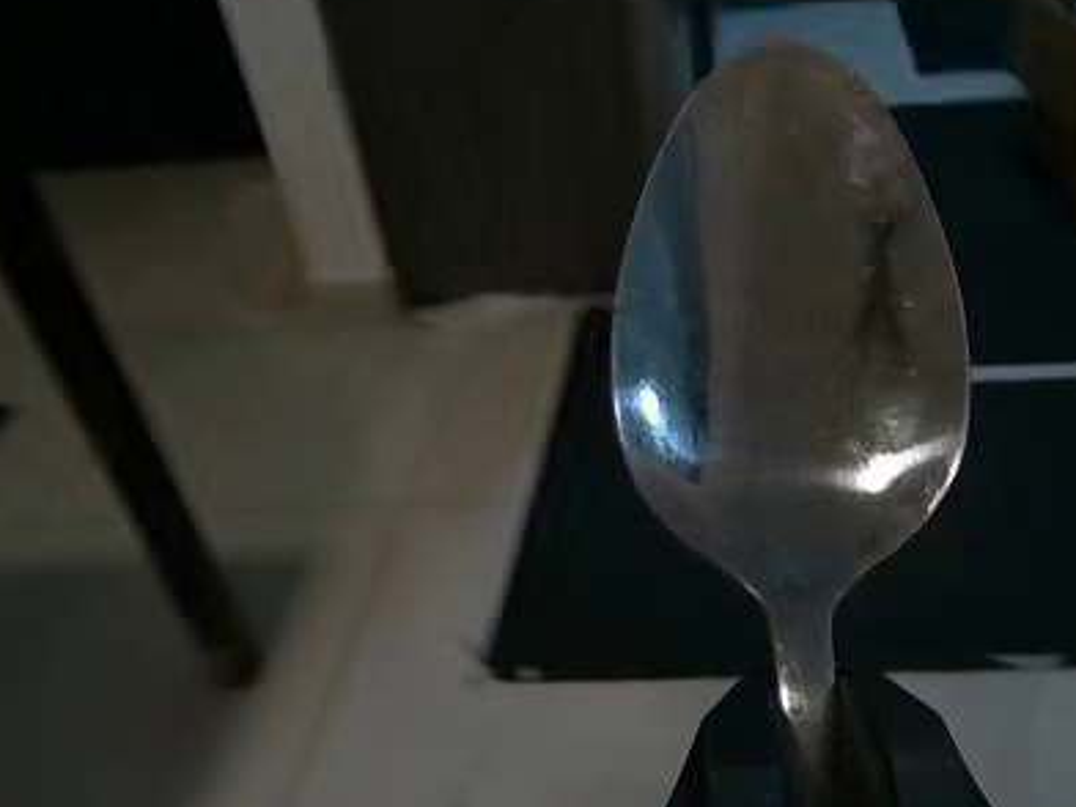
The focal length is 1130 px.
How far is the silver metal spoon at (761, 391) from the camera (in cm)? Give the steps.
True span ~ 3.9 cm
Opposite edges: (613, 391), (970, 391)
Span in the image = 970 - 613 = 357 px
Distance = focal length * true span / span in the image = 1130 * 3.9 / 357 = 12.3 cm
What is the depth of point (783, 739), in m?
0.088
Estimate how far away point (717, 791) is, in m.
0.083
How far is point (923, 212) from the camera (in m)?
0.125
